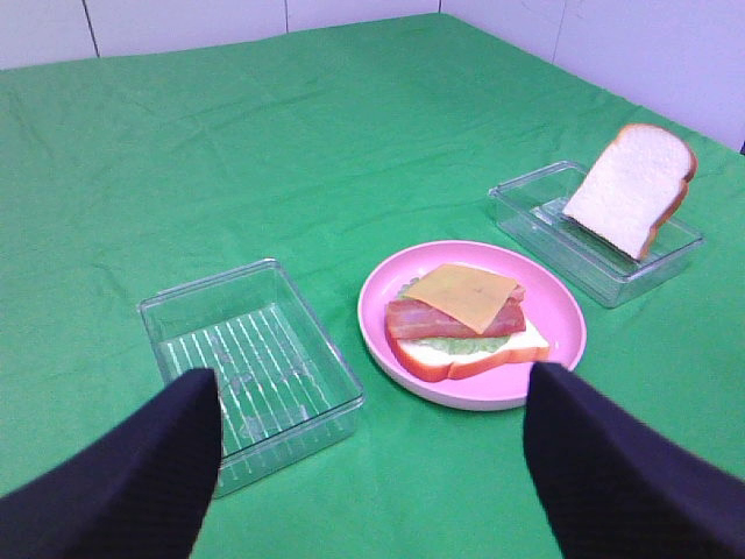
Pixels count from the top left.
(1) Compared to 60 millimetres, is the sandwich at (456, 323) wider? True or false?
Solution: true
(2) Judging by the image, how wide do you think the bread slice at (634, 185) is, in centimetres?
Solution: 10.5 centimetres
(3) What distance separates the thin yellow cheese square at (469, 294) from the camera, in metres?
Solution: 0.553 metres
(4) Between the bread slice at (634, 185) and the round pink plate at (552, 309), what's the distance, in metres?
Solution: 0.194 metres
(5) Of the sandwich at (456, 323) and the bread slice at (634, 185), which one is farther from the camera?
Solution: the bread slice
